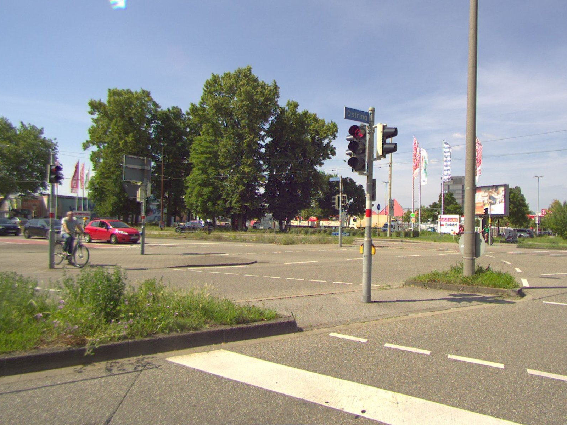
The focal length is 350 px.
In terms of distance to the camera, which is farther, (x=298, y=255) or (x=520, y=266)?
(x=298, y=255)

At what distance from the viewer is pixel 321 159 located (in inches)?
1977

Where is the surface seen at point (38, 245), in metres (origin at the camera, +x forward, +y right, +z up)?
(18.57, -12.62, -1.65)

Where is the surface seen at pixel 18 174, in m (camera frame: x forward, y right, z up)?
(77.80, -57.01, 7.83)

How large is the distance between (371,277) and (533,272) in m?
5.10

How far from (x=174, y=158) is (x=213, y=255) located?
186ft

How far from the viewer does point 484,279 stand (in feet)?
24.0

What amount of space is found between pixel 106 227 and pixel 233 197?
23985 millimetres

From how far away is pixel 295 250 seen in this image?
17.1m

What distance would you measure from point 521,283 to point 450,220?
34.5 meters

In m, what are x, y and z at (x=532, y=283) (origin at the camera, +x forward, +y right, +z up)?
(7.90, 5.83, -1.61)

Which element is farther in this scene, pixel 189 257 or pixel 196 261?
pixel 189 257

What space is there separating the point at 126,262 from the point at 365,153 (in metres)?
9.68

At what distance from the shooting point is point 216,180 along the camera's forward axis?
156 ft

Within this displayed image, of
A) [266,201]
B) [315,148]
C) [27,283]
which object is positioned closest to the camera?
[27,283]

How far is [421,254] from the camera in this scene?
15.4 metres

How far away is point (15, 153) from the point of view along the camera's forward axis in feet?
236

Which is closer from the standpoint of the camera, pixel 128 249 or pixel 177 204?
pixel 128 249

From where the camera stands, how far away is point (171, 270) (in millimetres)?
10243

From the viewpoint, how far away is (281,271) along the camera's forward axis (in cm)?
1030

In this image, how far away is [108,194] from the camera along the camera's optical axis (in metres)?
60.9

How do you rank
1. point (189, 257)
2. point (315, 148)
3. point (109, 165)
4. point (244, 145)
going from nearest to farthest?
1. point (189, 257)
2. point (244, 145)
3. point (315, 148)
4. point (109, 165)

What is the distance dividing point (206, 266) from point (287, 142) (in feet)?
132
